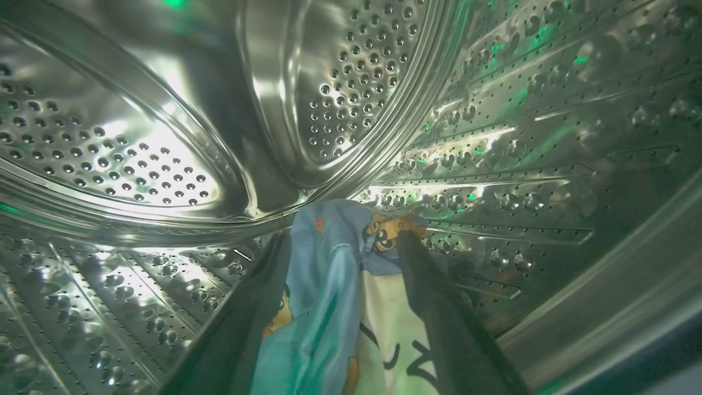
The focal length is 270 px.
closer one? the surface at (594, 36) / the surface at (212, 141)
The surface at (594, 36)

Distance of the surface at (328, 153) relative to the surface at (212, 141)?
0.126 metres

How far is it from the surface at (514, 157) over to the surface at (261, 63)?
0.237 metres

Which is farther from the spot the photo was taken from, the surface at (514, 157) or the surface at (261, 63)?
The surface at (261, 63)

